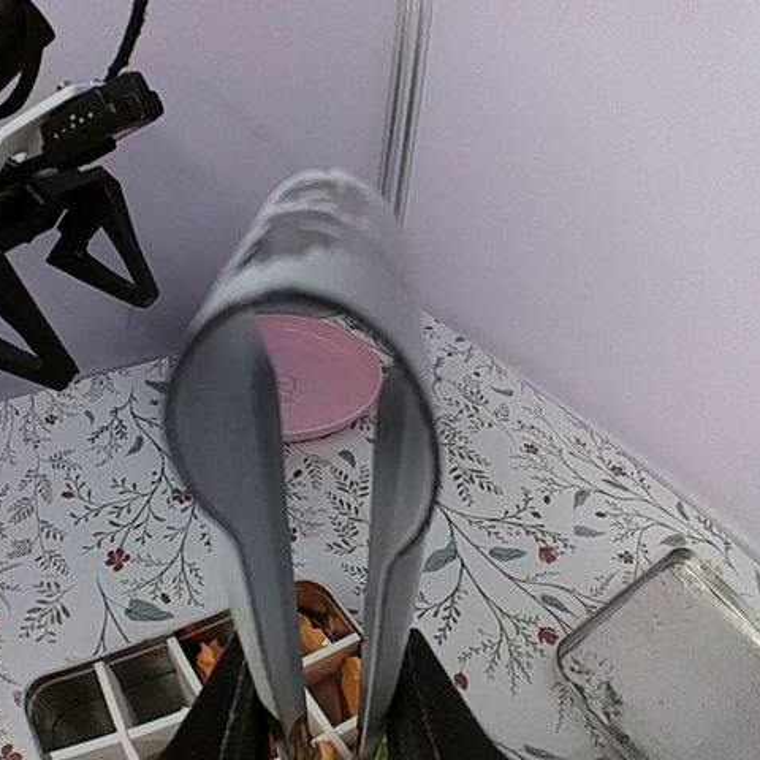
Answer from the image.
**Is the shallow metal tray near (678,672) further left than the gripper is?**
no

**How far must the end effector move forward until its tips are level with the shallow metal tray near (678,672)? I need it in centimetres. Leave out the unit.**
10.5

